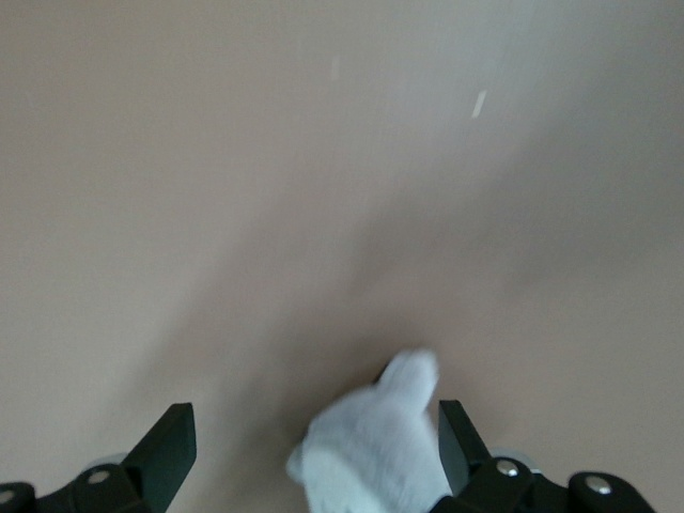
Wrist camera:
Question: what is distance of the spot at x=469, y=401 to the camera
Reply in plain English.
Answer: 25.4 cm or so.

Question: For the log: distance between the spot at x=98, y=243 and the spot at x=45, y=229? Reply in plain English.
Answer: It comes to 4.0 cm.

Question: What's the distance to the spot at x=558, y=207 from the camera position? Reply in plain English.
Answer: Estimated at 23.8 cm.

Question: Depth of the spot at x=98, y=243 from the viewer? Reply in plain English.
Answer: It's about 27.2 cm away.

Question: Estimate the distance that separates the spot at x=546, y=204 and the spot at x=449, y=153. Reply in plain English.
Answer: Straight line: 6.4 cm.

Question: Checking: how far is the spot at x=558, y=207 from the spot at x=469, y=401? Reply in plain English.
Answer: That's roughly 12.7 cm.

